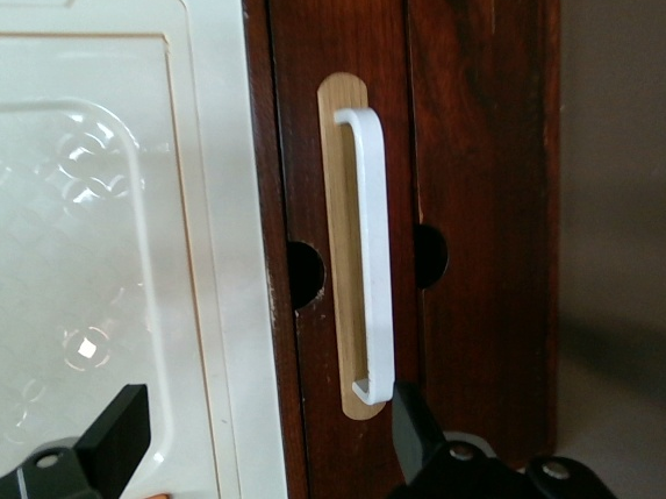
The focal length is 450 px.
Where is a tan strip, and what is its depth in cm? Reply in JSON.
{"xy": [334, 256], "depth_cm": 26.3}
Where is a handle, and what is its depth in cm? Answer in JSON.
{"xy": [372, 256], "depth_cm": 23.9}
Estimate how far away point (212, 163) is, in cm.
23.8
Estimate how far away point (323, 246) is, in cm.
26.3
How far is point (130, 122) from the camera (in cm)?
22.3
